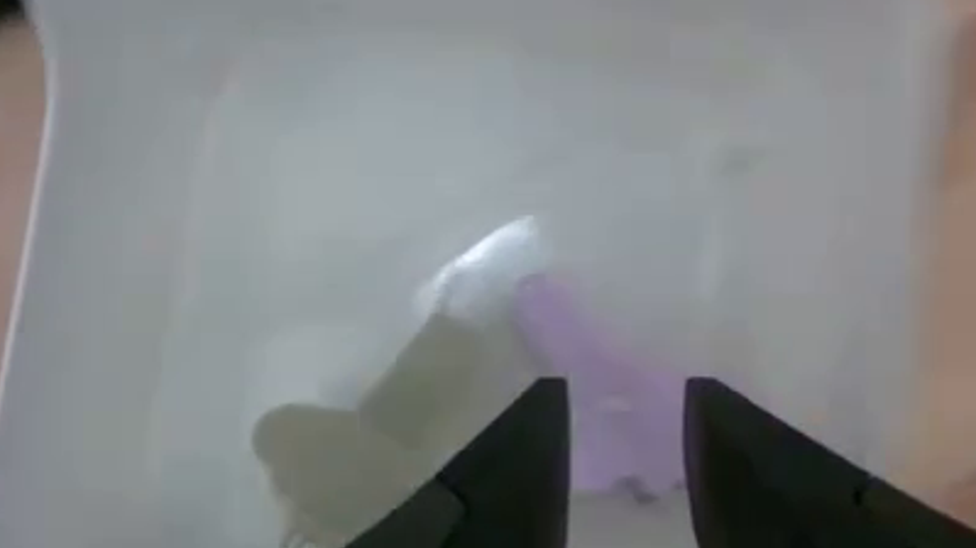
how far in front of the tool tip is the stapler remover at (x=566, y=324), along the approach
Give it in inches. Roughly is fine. 3
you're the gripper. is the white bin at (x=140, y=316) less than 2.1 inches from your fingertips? No.
